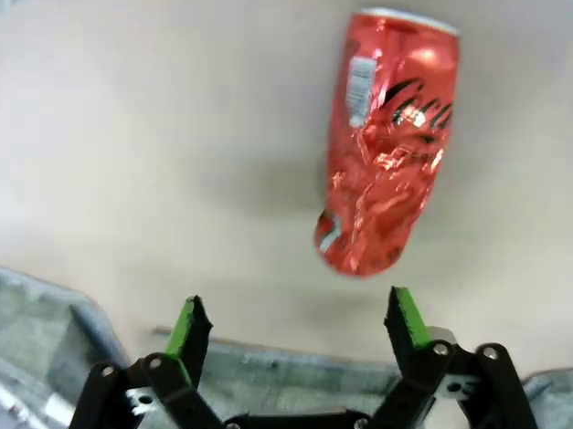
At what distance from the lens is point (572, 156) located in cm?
14.9

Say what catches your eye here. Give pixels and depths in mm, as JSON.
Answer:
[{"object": "red can", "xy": [388, 152], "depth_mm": 130}]

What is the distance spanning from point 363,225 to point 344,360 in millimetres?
175

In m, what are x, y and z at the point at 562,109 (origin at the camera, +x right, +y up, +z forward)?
(0.159, 0.062, 0.138)

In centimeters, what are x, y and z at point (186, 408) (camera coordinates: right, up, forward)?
(-2.6, -5.0, 7.4)

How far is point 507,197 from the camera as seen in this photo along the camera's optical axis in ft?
0.57

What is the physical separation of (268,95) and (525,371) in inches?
13.32

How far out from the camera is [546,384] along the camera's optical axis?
239 millimetres

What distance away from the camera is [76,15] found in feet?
0.54

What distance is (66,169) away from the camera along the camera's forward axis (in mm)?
227

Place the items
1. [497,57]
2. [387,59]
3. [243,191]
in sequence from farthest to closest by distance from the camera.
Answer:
[243,191]
[497,57]
[387,59]

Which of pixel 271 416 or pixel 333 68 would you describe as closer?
pixel 271 416

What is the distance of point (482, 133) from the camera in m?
0.16

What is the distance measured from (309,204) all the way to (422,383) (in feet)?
0.45

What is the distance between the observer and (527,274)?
19.4 cm

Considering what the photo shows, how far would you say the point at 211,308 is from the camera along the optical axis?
0.874ft

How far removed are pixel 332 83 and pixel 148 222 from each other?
162 mm

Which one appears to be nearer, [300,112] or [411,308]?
[411,308]
